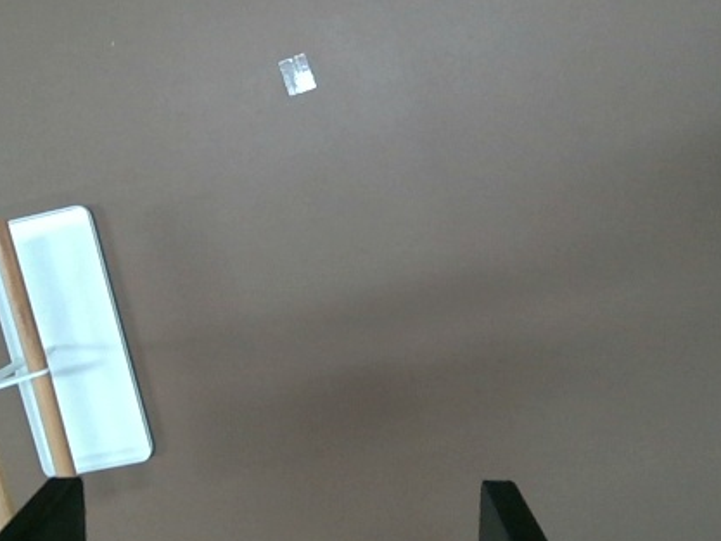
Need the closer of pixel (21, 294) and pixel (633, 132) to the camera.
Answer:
The closer one is pixel (21, 294).
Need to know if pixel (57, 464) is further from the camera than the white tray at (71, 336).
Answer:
no
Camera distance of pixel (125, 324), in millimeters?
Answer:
598 millimeters or so.
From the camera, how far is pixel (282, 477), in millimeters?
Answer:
It's 620 millimeters away.
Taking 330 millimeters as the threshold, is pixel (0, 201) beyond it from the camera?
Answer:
yes
